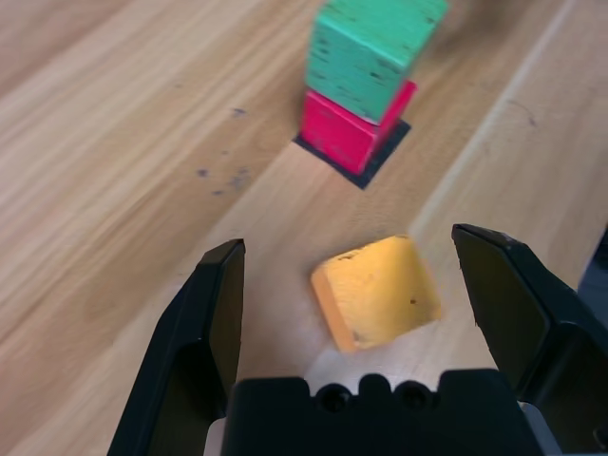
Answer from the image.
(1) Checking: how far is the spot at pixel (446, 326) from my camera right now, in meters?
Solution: 0.187 meters
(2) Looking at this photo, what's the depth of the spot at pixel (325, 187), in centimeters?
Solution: 20.5 centimeters
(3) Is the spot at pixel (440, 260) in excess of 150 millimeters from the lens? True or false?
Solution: True
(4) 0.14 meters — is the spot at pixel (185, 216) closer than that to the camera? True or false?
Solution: False
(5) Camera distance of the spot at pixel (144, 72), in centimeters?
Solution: 21.7 centimeters
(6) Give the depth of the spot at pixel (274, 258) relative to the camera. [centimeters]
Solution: 19.0 centimeters
